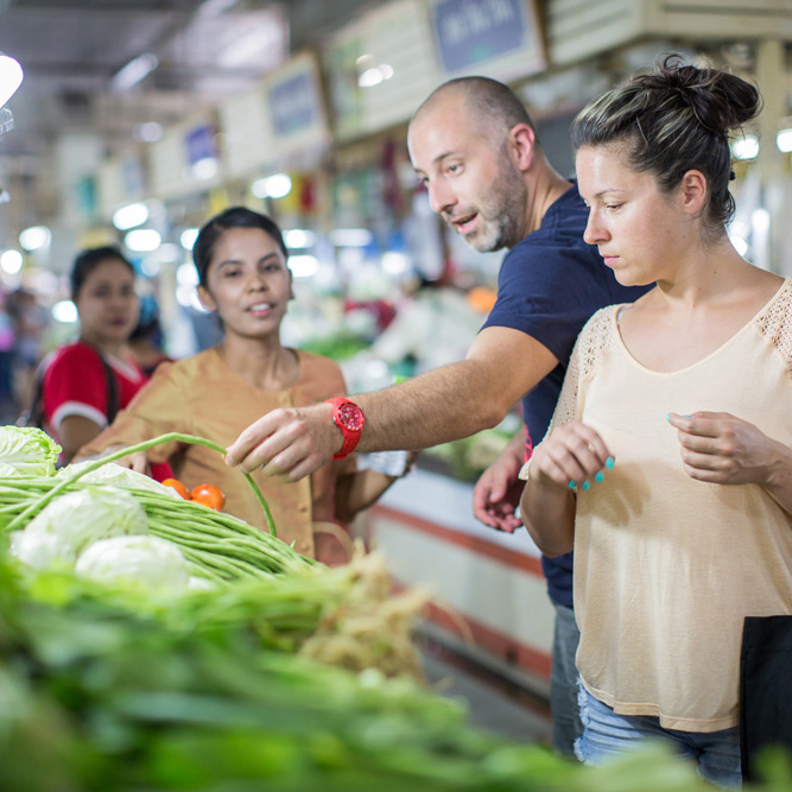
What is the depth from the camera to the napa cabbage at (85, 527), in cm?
118.0
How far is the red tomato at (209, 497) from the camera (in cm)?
189.2
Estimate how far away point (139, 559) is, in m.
1.10
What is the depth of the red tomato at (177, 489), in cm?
184.1
